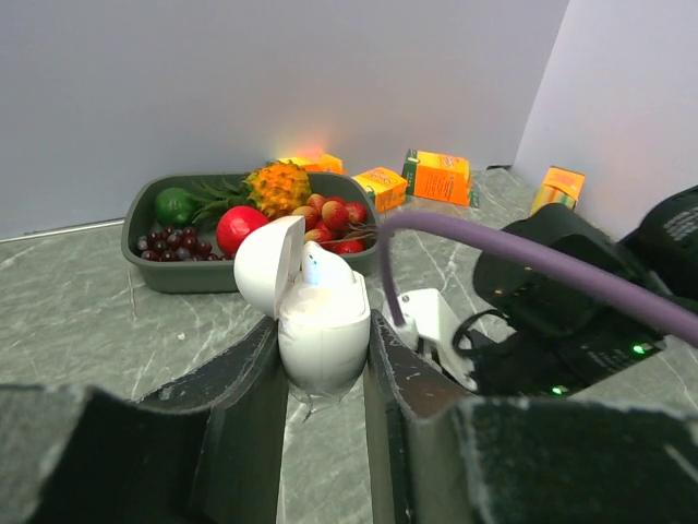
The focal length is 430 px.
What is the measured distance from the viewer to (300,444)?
0.41 meters

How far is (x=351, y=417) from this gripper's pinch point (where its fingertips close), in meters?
0.33

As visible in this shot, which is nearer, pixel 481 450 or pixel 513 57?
pixel 481 450

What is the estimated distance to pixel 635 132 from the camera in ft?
2.54

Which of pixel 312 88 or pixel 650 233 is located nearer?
pixel 650 233

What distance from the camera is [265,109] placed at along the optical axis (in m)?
0.72

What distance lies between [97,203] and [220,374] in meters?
0.73

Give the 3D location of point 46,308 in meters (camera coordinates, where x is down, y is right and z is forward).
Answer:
(0.054, -0.374, 0.524)

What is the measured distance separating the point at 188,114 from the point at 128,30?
13.6cm

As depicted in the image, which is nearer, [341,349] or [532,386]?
[341,349]

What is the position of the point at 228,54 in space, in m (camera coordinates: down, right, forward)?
(-0.322, -0.182, 0.649)

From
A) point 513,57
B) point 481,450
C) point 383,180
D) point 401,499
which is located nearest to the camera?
point 481,450

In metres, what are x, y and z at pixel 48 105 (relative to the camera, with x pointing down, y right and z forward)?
(-0.221, -0.416, 0.587)

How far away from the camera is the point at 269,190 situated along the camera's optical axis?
2.130 feet

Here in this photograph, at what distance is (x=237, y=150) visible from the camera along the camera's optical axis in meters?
0.75

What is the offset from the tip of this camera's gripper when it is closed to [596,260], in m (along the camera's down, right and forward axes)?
(-0.020, 0.137, 0.075)

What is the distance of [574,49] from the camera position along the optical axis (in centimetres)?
84.1

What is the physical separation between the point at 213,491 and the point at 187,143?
0.72m

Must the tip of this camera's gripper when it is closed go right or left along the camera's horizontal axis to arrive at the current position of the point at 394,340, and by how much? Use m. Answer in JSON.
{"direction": "right", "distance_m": 0.018}

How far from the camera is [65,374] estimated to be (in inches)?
17.75

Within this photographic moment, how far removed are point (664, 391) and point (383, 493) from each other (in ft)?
1.93

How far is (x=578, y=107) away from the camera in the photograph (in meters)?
0.86

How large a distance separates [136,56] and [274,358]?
2.138 ft

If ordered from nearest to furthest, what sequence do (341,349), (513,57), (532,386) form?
1. (341,349)
2. (532,386)
3. (513,57)

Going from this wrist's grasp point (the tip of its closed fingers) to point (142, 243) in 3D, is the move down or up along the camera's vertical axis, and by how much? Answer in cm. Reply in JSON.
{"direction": "up", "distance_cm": 4.5}

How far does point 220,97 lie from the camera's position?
2.239 ft

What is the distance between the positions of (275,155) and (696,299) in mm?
680
